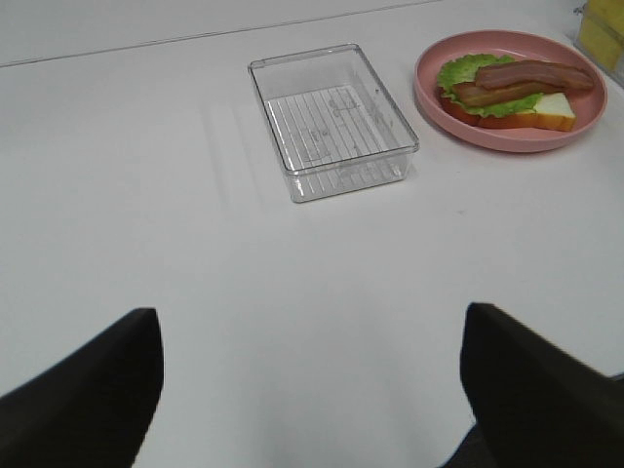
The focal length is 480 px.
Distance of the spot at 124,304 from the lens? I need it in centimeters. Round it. 40
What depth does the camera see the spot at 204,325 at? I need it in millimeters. 390
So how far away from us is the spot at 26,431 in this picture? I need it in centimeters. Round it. 7
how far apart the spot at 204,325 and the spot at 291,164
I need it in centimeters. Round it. 20
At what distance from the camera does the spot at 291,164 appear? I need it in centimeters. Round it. 51
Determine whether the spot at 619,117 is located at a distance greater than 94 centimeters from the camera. no
